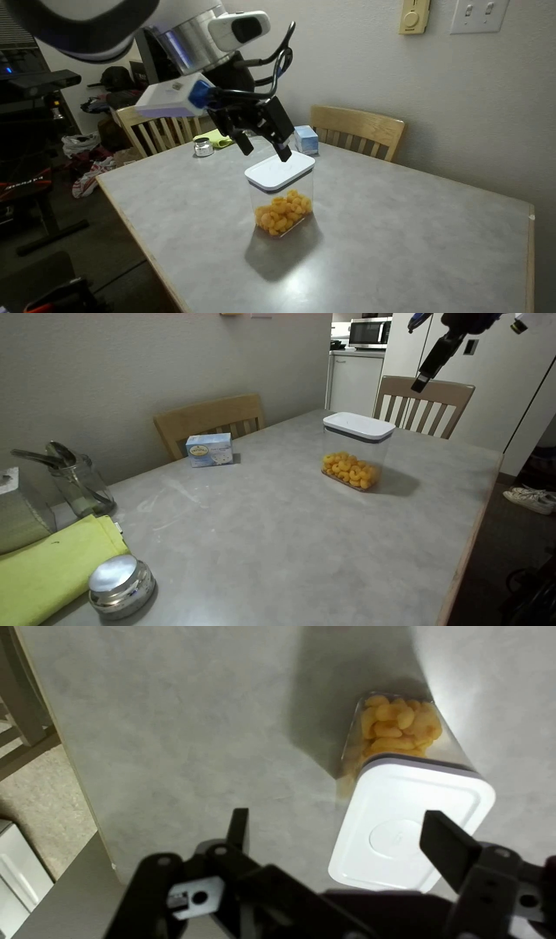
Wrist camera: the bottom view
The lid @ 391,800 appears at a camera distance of 25.8 cm.
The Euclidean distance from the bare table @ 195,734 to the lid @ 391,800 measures 29.8 cm.
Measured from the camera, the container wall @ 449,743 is 29.6 cm away.
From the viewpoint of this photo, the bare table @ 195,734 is 45.3 cm away.
